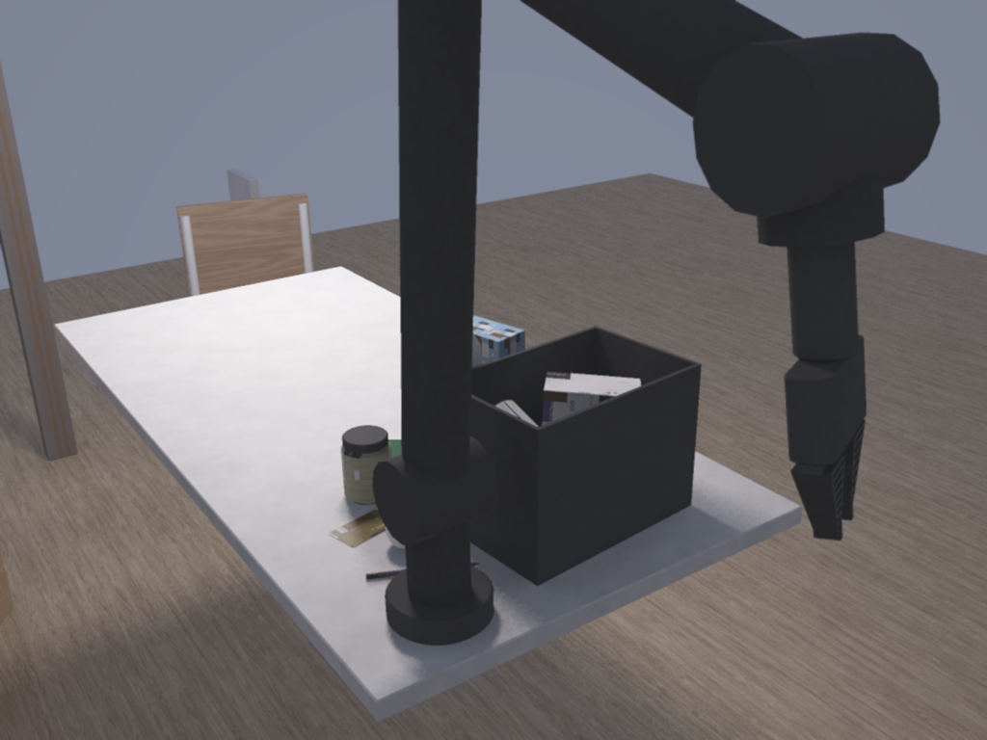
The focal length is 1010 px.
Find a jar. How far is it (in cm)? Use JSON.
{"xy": [362, 461], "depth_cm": 143.3}
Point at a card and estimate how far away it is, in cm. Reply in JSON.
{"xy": [360, 529], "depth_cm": 140.5}
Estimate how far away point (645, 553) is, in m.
1.342
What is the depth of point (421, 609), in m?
1.179
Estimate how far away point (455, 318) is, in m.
1.030
